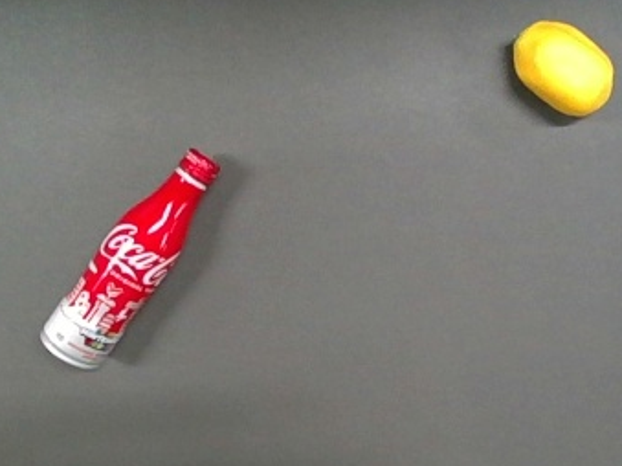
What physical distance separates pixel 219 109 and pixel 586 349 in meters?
0.35

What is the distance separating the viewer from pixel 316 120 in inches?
22.10

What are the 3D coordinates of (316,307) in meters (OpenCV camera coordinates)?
(0.005, 0.061, 0.573)

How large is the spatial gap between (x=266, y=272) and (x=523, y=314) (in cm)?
21.2

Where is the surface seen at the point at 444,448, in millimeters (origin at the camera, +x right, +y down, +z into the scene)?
(112, 181, 576)

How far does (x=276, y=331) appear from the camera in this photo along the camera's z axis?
22.66 inches

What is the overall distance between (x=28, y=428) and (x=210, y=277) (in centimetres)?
20.1

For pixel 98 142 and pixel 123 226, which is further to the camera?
pixel 98 142

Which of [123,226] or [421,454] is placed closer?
[123,226]

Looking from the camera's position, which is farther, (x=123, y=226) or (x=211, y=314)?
(x=211, y=314)

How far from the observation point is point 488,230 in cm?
56.1

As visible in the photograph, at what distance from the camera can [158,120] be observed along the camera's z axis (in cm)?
56.7

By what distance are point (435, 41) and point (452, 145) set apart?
81 mm

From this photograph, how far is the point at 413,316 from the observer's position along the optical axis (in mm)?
570

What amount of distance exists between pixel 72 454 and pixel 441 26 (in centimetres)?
45.9

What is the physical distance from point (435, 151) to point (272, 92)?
0.14 meters

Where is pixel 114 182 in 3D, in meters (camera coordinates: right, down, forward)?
(-0.154, -0.039, 0.573)

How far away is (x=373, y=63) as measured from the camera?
55.6 cm

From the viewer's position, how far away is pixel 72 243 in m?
0.58

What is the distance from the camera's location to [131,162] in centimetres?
57.1

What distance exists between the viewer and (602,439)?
57.0 centimetres
